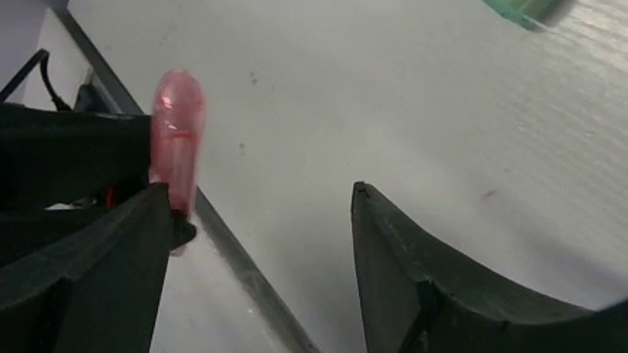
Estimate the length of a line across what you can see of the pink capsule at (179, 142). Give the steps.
True size ≈ 1.2 cm
Edge pixels: (151, 140), (199, 144)
Size in the image = √((199 − 151)² + (144 − 140)²) = 48 px
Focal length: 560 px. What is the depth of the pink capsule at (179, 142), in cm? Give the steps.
Distance = focal length × true size ÷ size in the image = 560 × 1.2 ÷ 48 = 14.0 cm
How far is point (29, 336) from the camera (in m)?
0.068
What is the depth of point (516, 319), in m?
0.061
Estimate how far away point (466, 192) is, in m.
0.207
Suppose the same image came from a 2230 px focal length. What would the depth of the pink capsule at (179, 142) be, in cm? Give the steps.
Distance = focal length × true size ÷ size in the image = 2230 × 1.2 ÷ 48 = 55.8 cm
